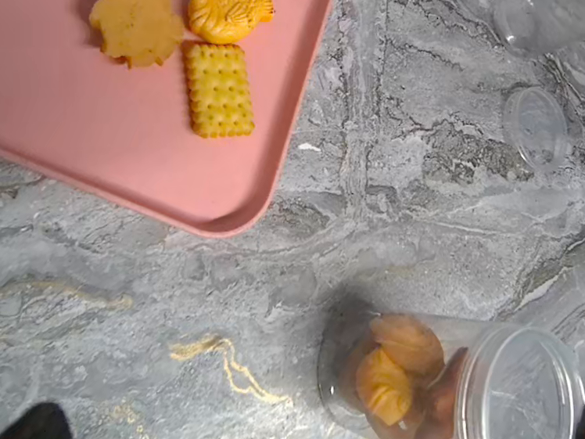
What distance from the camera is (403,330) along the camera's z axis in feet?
0.894

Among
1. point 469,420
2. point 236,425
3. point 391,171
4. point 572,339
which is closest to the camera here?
point 469,420

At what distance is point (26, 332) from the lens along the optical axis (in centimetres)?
23.9

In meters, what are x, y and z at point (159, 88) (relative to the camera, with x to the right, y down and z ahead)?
(-0.067, -0.063, 0.264)

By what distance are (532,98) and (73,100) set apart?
343 millimetres

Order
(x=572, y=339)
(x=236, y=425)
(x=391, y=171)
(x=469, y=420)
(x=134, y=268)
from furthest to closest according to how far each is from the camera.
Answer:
(x=572, y=339)
(x=391, y=171)
(x=236, y=425)
(x=134, y=268)
(x=469, y=420)

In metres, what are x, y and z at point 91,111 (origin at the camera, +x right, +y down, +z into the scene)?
(-0.094, -0.049, 0.249)

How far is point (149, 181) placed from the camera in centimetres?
26.1

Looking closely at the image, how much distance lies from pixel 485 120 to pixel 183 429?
27.7cm

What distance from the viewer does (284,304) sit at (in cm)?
29.5

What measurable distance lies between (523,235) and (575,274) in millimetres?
66

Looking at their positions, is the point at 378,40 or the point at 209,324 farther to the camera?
the point at 378,40

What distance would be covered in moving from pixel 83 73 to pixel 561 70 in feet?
1.264

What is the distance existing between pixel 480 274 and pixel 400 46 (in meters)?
0.158

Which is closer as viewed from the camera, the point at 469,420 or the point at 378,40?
the point at 469,420

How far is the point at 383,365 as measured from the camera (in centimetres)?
26.7

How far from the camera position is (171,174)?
0.874 ft

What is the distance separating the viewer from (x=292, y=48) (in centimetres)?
30.2

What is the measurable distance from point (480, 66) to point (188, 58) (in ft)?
0.762

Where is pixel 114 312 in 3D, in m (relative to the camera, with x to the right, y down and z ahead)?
(-0.080, 0.038, 0.255)

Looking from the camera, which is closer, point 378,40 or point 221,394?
point 221,394

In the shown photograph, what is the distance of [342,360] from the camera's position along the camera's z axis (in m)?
0.307

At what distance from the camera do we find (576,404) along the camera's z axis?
0.747ft
